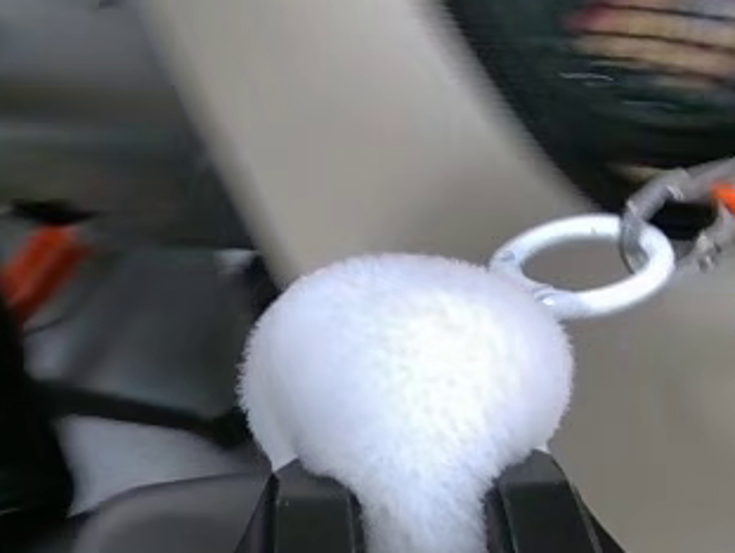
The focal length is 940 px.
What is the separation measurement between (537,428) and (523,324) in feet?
0.033

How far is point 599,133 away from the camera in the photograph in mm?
124

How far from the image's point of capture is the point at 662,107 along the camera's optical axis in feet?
0.398

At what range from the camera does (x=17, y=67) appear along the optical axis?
353 mm

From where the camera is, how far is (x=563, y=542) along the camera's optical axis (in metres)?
0.069

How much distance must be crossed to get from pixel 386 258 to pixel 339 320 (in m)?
0.011

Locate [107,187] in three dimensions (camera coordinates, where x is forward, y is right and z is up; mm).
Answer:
(393, -109, 37)

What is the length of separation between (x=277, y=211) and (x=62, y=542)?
14.0 centimetres

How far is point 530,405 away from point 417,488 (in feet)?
0.046

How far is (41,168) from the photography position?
36.6 cm

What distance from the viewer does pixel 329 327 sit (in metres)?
0.085

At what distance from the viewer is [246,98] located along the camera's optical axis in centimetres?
19.3

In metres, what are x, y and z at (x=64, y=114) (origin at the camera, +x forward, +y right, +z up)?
(0.367, -0.118, 0.063)

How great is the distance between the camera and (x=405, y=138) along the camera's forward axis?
0.591 ft

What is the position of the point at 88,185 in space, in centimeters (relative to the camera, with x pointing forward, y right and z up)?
(38.7, -11.6, 3.7)

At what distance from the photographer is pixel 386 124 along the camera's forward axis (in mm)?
182
